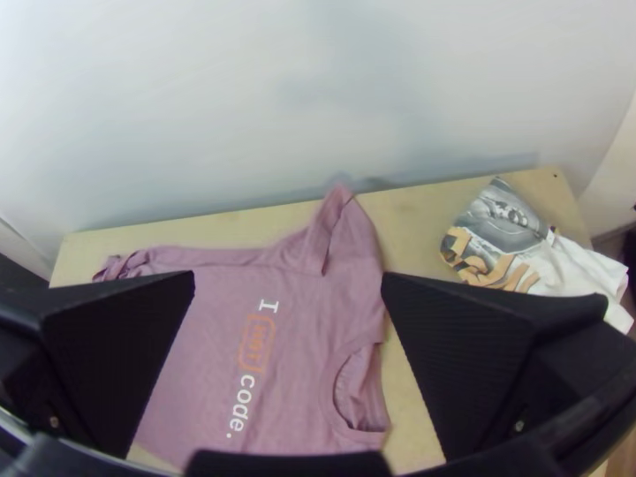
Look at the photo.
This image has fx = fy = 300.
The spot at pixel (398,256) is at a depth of 16.8 in.
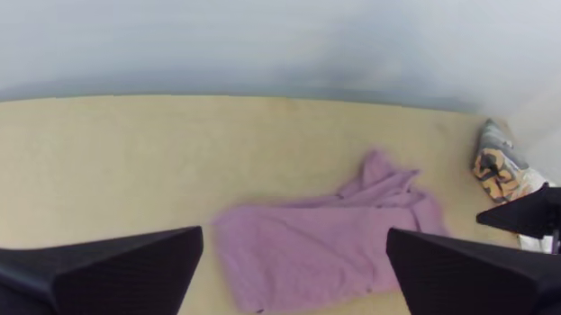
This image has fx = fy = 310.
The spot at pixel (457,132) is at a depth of 21.2 in.
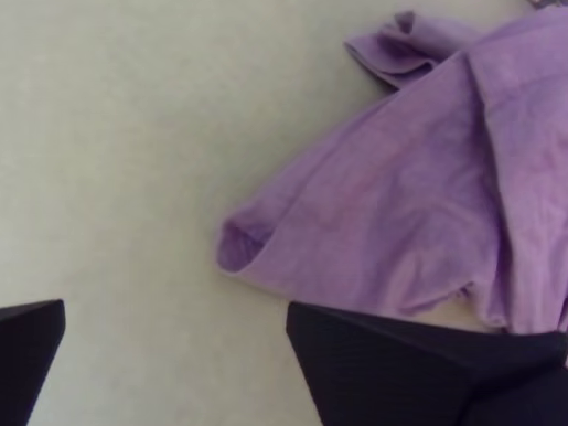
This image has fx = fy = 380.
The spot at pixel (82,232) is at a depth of 6.7 in.
